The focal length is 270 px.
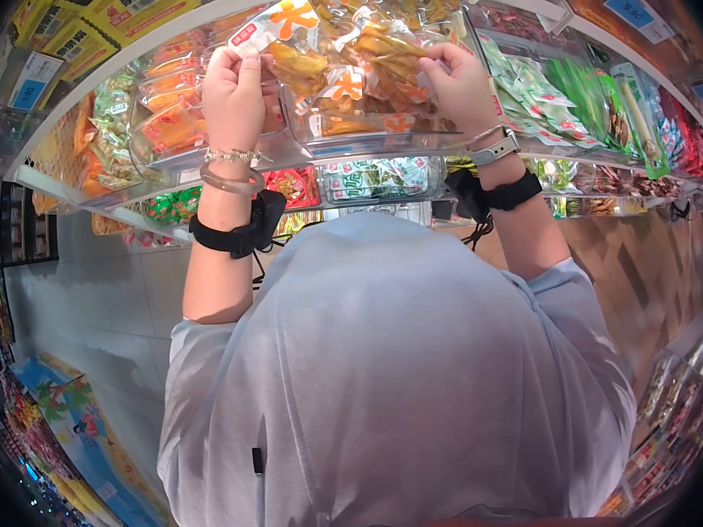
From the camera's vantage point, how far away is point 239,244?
0.250 m

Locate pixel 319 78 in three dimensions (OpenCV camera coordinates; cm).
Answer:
(-3.2, -18.9, 22.9)

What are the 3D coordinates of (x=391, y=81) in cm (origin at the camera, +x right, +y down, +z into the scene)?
(5.0, -22.3, 27.5)

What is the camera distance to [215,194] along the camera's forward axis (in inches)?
8.40

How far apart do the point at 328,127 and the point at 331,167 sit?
0.287 m

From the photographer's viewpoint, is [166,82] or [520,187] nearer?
[520,187]

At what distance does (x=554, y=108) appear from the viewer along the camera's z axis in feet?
0.973

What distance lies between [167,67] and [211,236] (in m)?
0.286

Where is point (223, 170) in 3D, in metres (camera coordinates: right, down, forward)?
(-0.108, -0.077, 0.200)

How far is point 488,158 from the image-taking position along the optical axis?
0.222 meters

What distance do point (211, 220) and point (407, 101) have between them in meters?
0.288

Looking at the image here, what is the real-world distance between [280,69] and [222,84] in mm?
64

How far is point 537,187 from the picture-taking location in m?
0.226

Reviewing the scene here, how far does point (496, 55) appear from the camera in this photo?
32.5 cm

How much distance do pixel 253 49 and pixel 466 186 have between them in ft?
0.857

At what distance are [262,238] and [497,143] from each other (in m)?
0.270

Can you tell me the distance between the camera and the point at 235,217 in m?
0.230

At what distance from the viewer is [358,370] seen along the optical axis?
17.1cm

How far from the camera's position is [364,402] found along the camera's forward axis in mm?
158
